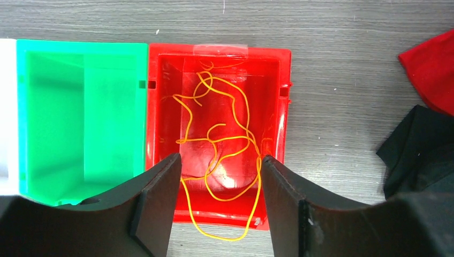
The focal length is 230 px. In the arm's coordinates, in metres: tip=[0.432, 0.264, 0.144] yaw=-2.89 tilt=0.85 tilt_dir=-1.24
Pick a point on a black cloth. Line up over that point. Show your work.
Black cloth: pixel (415, 152)
Going straight down, the gripper lands at: (230, 143)
Offset right in the picture ≈ 0.194 m
Offset up in the picture ≈ -0.007 m
Picture right, in the arm's axes = (cos(yaw), sin(yaw)) = (cos(-2.89), sin(-2.89)) = (-0.969, -0.249)
Picture up, in the arm's axes = (-sin(yaw), cos(yaw)) = (0.249, -0.969)
Move = offset right × picture right + offset up × picture up = 0.194 × (-0.969, -0.249) + (-0.007) × (0.249, -0.969) = (-0.190, -0.042) m
Goal = tip + move = (0.432, 0.264) + (-0.190, -0.042) = (0.242, 0.222) m
Distance to move = √((-0.190)² + (-0.042)²) = 0.195 m
Lined up already (within 0.02 m)? 0.195 ≥ 0.02, so no
